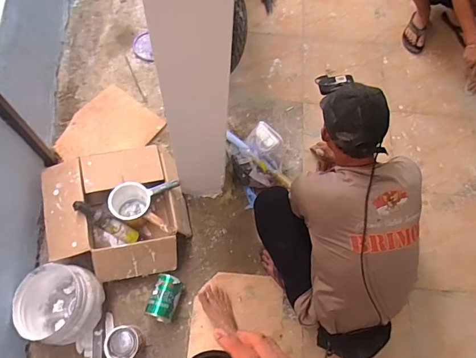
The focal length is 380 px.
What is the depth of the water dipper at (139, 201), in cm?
140.4
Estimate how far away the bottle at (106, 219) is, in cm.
130.9
